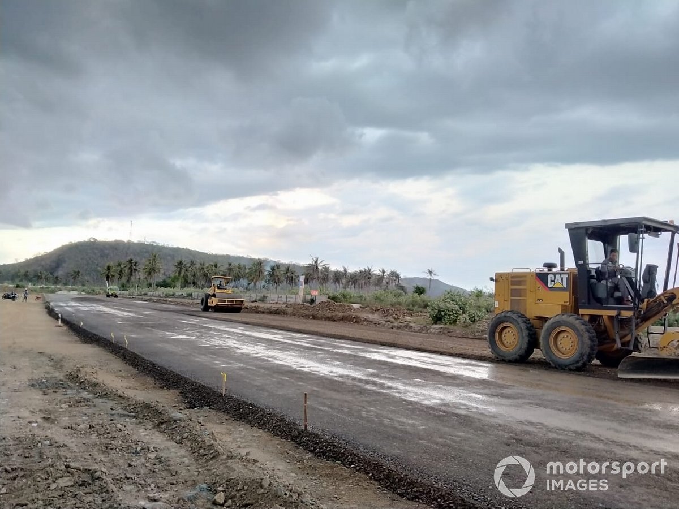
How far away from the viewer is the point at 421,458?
5578 mm

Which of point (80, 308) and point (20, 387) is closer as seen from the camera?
point (20, 387)

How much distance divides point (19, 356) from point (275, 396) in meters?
10.2

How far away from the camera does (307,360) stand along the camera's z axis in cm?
1299

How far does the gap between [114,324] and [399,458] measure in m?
22.7

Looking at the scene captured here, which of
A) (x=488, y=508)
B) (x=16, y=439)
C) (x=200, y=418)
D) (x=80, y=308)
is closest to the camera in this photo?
(x=488, y=508)

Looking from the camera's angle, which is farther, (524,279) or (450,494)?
(524,279)

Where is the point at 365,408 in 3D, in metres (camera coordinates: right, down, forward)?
(0.40, 2.42, 7.86)

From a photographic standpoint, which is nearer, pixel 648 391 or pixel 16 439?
pixel 16 439

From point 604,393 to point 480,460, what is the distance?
458 cm

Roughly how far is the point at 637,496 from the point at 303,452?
3.50m

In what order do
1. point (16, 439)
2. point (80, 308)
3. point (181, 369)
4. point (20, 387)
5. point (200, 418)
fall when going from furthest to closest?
1. point (80, 308)
2. point (181, 369)
3. point (20, 387)
4. point (200, 418)
5. point (16, 439)

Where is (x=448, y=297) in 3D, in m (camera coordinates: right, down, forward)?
(5.62, 2.20, 25.81)

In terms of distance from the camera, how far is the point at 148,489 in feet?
16.0

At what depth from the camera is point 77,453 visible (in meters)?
5.85

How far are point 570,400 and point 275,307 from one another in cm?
3367

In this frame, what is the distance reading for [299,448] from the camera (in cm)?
619

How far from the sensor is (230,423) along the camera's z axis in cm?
738

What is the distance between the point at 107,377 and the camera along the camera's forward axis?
37.7 feet

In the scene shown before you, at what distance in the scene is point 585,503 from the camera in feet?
14.7

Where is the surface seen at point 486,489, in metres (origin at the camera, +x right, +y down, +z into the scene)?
(1.40, 2.24, 4.77)

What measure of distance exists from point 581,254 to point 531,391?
415 cm

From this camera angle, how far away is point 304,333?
68.9ft
